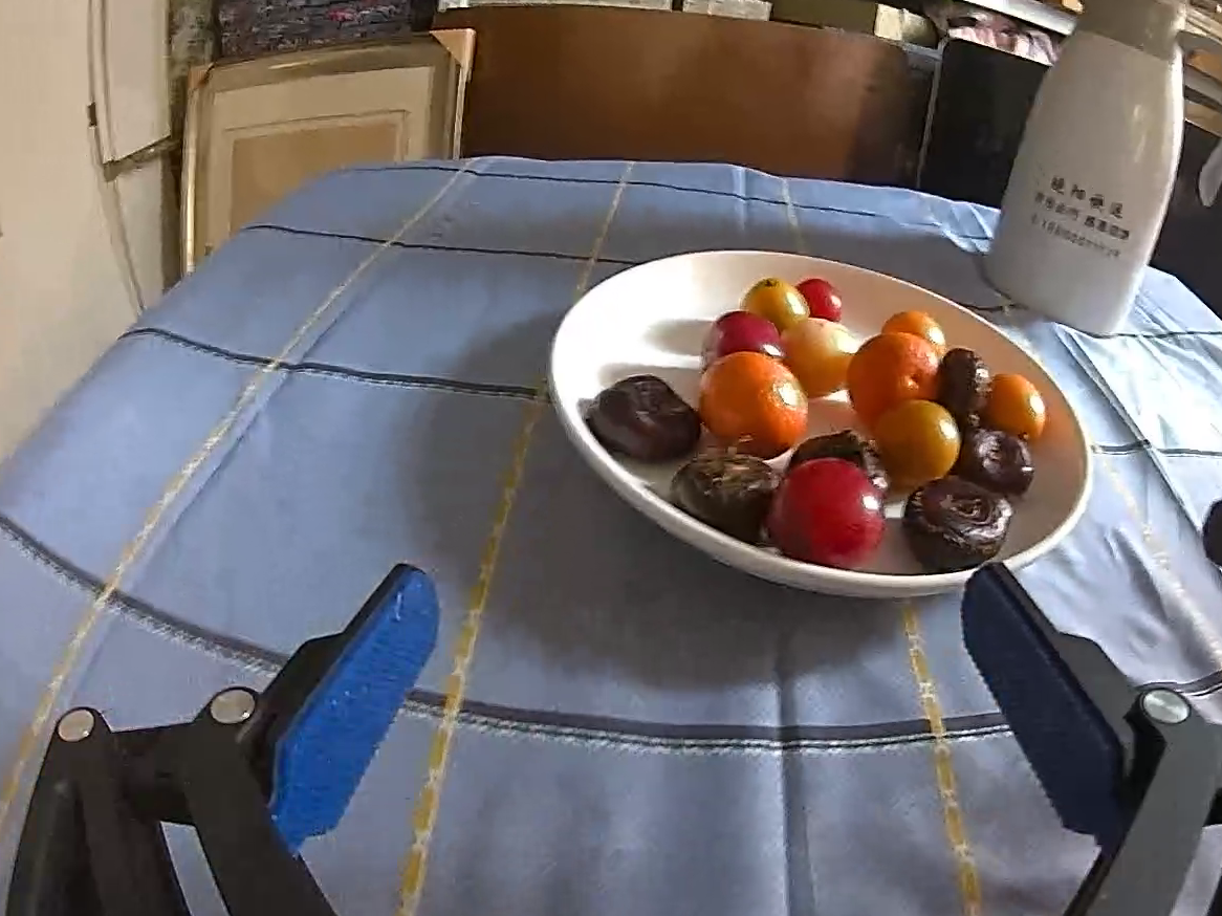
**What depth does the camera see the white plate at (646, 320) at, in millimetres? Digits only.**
346

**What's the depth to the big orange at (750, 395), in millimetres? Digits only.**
250

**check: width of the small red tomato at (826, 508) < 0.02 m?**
no

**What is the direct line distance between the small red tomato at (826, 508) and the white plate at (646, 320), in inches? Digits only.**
7.0

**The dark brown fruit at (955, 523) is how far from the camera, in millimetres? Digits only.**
222

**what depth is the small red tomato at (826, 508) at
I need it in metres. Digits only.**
0.200

